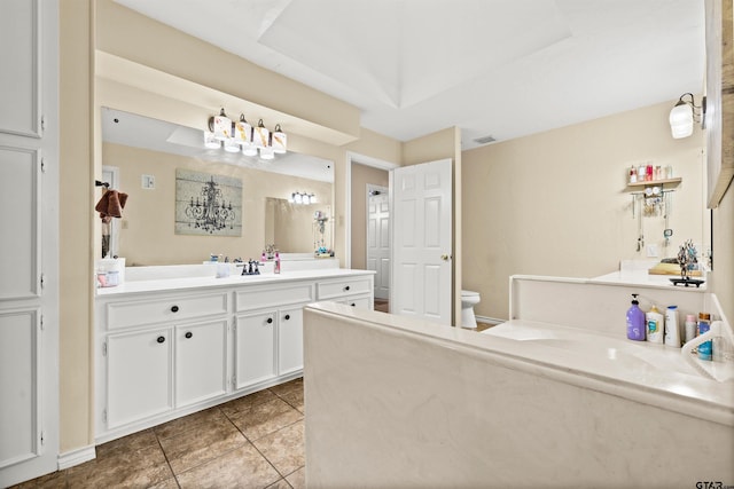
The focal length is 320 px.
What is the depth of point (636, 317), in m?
1.426
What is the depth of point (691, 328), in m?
1.311
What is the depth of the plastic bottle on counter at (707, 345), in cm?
110.0
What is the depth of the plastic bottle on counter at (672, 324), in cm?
135.8
